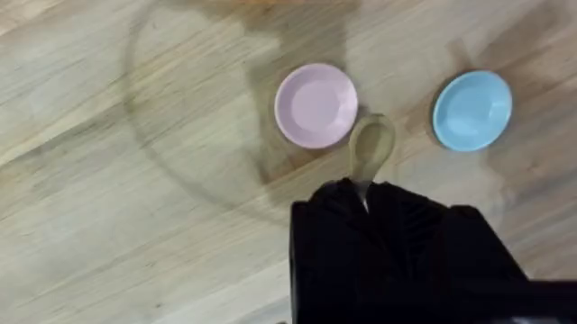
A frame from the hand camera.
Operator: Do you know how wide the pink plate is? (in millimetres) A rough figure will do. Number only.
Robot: 78
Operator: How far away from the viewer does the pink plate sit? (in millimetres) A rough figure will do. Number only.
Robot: 314
